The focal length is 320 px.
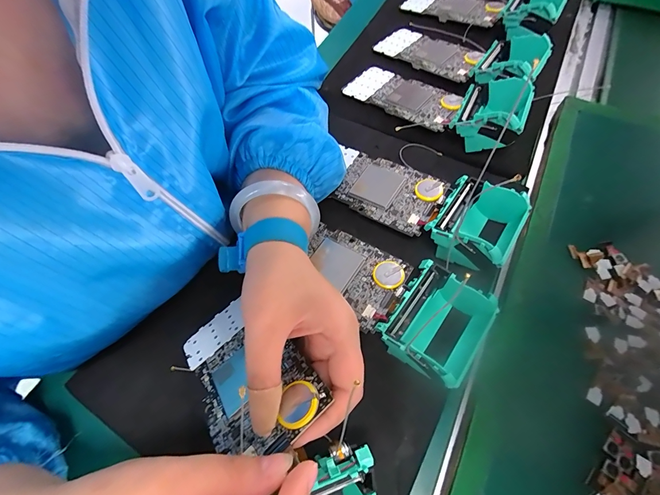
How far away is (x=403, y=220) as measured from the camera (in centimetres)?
27.8

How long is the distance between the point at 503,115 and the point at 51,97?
32.6 cm

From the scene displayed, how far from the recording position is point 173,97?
0.578 feet

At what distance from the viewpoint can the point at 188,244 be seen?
0.739 ft

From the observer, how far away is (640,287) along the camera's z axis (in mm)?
246

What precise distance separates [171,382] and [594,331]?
31.3 centimetres

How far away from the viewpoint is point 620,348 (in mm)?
228

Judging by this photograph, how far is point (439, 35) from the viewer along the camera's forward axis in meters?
0.42

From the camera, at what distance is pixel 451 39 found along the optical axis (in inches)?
16.28

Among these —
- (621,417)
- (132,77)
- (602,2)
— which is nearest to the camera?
(132,77)

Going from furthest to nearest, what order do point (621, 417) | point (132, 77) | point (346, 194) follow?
1. point (346, 194)
2. point (621, 417)
3. point (132, 77)

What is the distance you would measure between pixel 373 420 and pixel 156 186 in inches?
8.43

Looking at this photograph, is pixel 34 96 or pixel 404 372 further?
pixel 404 372

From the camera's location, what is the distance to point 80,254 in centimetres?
17.3

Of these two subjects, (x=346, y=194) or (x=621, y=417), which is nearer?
(x=621, y=417)

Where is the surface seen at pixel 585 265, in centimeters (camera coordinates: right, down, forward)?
(20.5, 1.5, 25.7)

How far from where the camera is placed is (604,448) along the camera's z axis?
0.20 meters

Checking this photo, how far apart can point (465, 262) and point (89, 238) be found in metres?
0.26

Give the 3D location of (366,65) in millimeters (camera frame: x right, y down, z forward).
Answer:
(46, -230, 404)

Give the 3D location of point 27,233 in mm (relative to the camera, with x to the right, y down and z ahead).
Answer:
(-146, -7, 155)

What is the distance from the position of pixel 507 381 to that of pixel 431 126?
0.803 feet

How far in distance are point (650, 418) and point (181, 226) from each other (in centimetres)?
33.4
